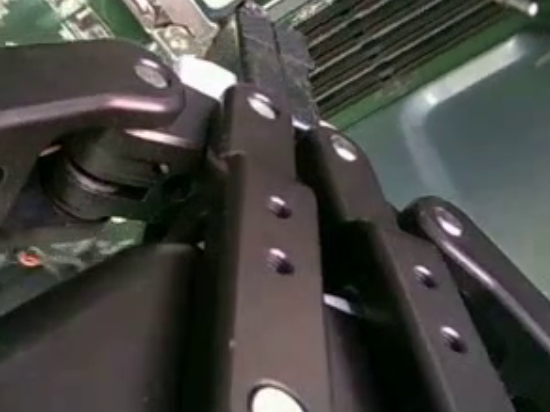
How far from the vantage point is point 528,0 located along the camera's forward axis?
0.842 ft

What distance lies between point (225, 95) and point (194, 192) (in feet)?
0.069

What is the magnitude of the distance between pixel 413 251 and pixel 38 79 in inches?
2.12

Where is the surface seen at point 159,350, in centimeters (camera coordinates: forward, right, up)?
(7.4, -1.1, -1.4)

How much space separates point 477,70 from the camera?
270 millimetres

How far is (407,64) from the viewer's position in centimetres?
26.8

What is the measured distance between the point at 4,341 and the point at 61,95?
0.124ft

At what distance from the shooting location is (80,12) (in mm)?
244

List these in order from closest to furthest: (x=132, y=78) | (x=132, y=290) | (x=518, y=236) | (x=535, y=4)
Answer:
1. (x=132, y=290)
2. (x=132, y=78)
3. (x=518, y=236)
4. (x=535, y=4)

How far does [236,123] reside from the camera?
109 mm

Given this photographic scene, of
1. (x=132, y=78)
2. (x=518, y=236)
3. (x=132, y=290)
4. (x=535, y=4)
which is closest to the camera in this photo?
(x=132, y=290)

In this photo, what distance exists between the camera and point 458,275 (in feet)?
0.370

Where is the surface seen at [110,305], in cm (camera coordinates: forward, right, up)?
(7.5, -1.7, -1.0)

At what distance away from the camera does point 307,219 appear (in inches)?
3.74

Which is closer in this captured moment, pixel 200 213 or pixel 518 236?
pixel 200 213

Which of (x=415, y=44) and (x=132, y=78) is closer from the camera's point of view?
(x=132, y=78)

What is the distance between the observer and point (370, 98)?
275mm

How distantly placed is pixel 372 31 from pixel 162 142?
16.8 centimetres

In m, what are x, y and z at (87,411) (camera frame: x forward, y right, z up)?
(0.065, -0.016, -0.017)

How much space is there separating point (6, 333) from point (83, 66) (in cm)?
4.5

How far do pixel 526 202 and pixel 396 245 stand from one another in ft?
0.431

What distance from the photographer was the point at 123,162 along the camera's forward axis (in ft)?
0.347

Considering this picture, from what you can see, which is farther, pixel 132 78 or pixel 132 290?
pixel 132 78
